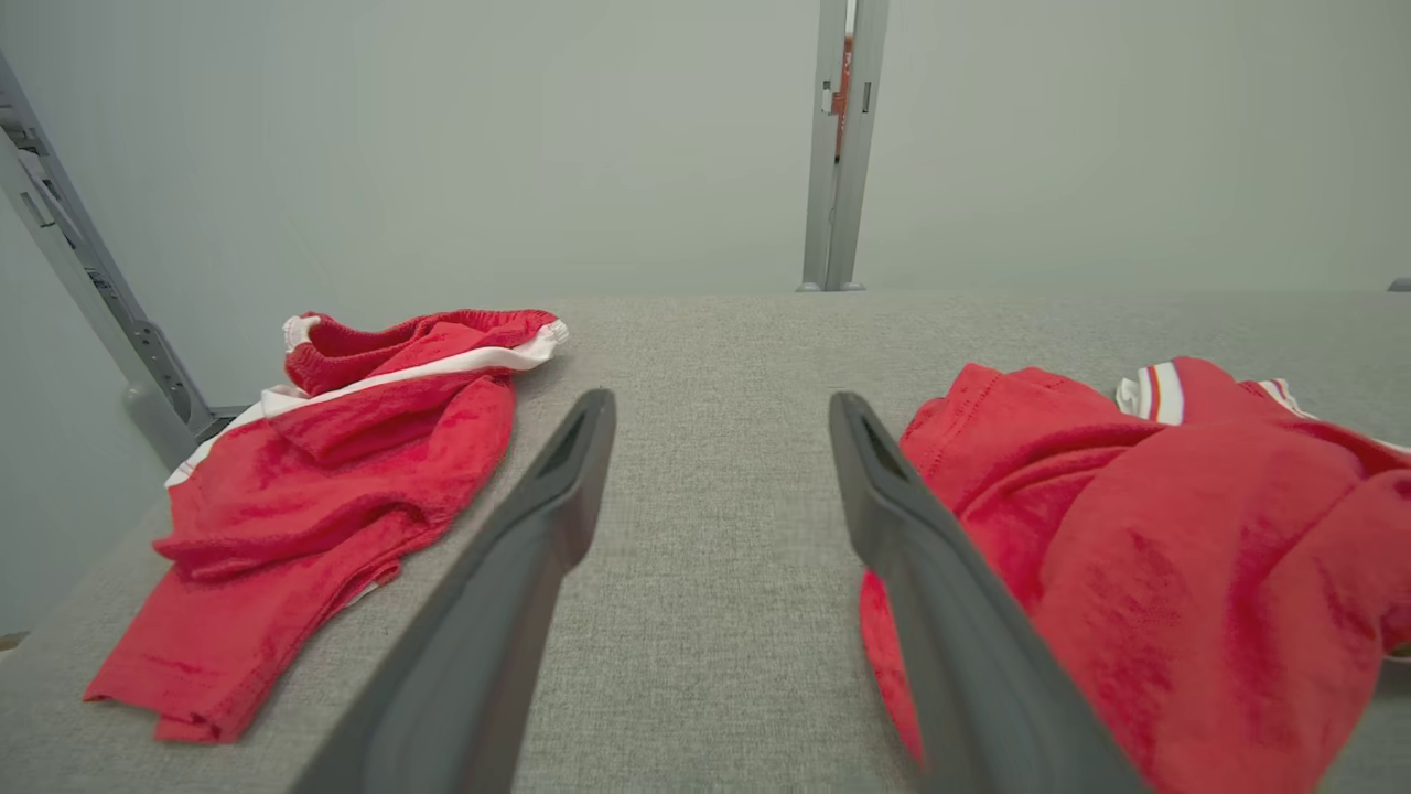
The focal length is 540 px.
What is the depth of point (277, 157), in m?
0.651
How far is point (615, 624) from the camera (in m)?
0.199
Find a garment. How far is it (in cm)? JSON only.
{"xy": [409, 455], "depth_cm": 26.3}
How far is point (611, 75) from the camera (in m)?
0.625
